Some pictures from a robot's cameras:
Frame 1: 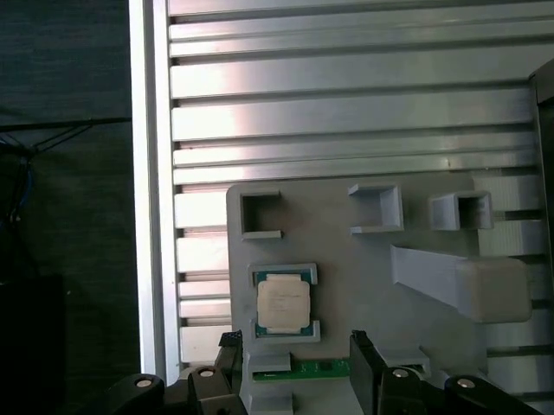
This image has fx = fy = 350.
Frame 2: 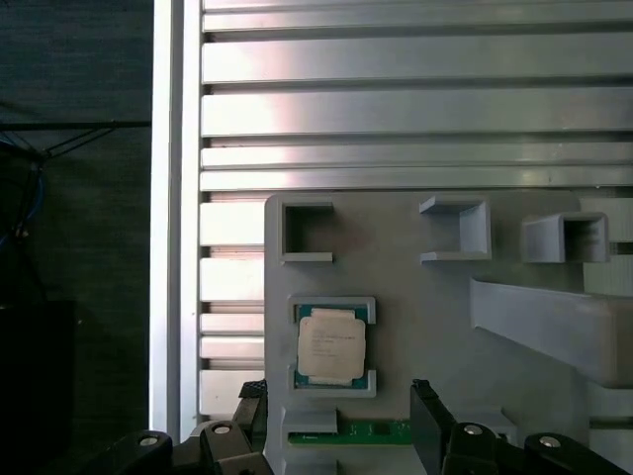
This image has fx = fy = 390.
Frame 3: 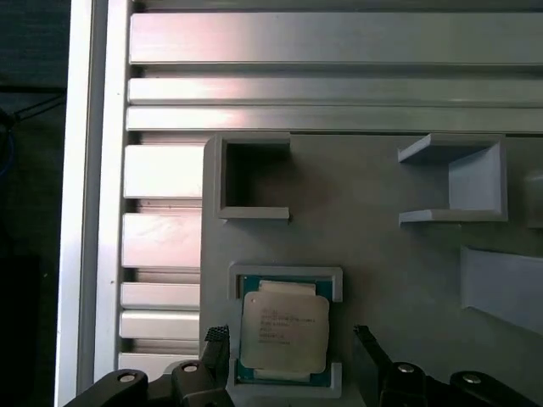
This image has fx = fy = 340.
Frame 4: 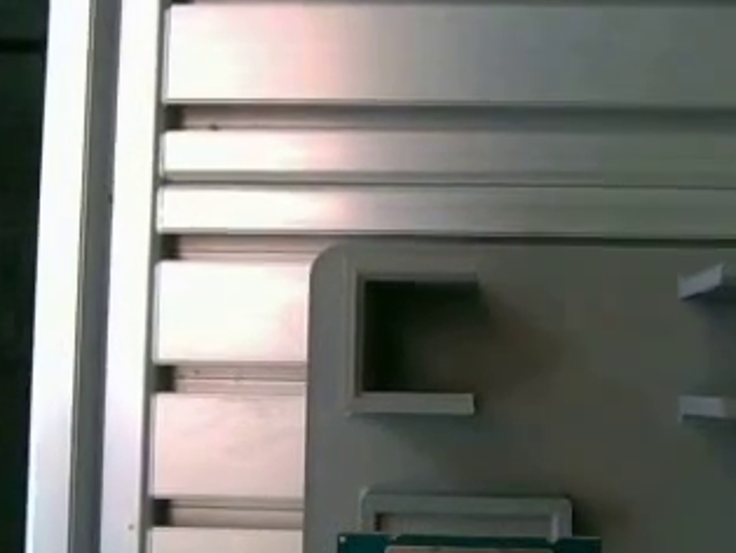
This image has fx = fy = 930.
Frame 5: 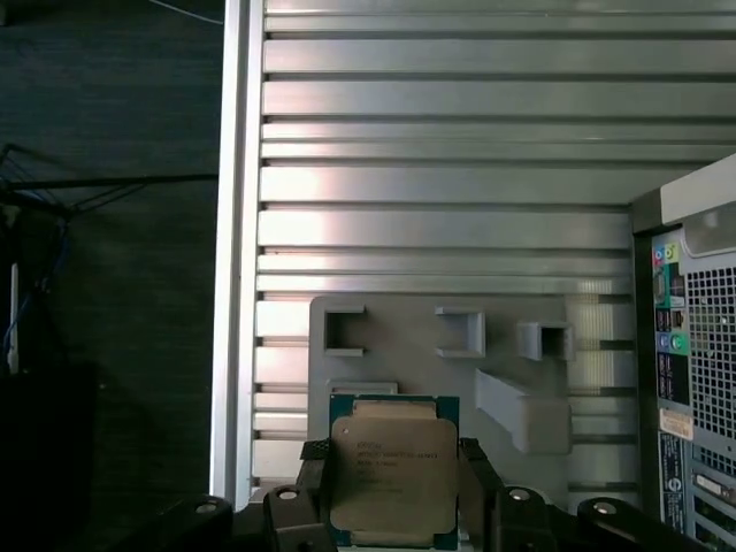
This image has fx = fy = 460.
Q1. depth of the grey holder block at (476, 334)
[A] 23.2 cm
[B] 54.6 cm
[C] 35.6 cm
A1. C

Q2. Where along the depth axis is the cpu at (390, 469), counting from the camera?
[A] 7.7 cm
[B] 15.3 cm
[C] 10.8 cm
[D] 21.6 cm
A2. B

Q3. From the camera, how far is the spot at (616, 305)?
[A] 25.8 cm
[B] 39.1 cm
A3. B

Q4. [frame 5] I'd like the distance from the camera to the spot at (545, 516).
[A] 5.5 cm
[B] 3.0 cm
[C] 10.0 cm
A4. C

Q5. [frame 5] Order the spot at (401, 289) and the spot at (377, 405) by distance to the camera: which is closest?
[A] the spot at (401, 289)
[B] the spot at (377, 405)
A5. B

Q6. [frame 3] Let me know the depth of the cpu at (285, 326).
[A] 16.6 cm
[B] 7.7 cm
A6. A

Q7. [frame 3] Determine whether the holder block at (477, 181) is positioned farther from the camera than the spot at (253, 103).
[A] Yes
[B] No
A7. B

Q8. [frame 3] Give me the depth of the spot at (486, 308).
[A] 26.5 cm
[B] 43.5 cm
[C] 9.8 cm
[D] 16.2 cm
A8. D

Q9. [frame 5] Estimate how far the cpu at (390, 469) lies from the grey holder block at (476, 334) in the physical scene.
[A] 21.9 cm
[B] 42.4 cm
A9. A

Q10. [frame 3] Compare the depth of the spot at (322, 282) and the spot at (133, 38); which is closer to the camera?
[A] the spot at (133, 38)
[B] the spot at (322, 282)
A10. B

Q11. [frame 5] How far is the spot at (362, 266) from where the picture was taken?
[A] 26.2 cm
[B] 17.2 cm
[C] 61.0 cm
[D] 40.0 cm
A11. D

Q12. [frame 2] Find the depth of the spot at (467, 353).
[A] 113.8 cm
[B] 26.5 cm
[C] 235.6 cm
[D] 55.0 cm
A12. B

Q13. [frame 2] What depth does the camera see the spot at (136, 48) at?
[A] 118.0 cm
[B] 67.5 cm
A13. A

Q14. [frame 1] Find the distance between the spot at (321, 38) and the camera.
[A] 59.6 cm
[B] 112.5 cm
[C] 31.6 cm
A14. C

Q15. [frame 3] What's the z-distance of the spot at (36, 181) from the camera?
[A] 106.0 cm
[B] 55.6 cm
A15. A

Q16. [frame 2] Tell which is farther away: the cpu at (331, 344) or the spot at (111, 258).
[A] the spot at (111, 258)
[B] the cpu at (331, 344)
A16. A

